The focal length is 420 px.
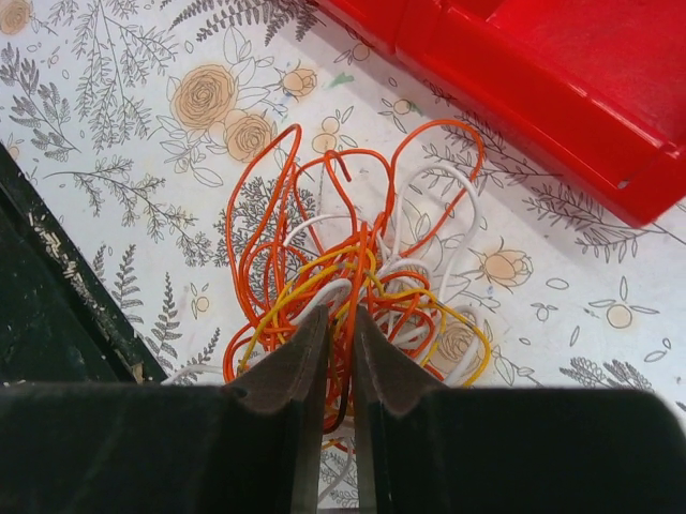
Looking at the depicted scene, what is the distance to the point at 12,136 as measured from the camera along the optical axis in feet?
0.882

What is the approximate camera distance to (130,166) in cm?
24.0

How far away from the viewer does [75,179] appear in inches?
9.81

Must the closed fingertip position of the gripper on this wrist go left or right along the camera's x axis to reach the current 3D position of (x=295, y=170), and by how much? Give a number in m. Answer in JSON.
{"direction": "left", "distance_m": 0.023}

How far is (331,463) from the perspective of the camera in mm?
185

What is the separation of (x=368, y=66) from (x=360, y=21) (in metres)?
0.031

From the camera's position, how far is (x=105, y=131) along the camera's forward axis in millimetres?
249

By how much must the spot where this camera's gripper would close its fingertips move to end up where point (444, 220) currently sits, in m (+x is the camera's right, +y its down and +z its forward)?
(0.047, -0.038, 0.040)

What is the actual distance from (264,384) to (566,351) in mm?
139

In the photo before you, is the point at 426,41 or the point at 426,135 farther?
the point at 426,135

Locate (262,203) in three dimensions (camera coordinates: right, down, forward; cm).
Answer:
(-4.1, -2.9, 21.4)

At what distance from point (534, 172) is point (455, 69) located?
0.189ft

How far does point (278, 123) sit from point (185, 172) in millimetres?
58

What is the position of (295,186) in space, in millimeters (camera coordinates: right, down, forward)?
(-24, -37, 210)

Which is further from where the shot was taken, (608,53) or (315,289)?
(608,53)

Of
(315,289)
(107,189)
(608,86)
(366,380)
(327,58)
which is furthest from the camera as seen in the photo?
(107,189)

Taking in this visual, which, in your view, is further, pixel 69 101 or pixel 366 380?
pixel 69 101

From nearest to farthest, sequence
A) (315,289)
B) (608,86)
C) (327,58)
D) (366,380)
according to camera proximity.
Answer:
(366,380) → (315,289) → (608,86) → (327,58)

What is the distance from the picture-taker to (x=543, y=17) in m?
0.192

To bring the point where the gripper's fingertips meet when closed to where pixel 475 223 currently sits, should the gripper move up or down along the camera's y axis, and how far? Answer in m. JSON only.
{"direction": "up", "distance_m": 0.036}

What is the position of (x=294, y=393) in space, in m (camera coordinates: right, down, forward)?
(-0.009, 0.024, 0.076)

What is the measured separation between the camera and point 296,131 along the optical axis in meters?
0.216

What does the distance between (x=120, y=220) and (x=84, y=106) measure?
0.272 ft

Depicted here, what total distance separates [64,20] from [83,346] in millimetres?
213

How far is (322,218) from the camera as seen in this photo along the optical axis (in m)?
0.201

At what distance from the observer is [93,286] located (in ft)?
0.825

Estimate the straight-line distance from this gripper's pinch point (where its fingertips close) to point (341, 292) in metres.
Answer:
0.008
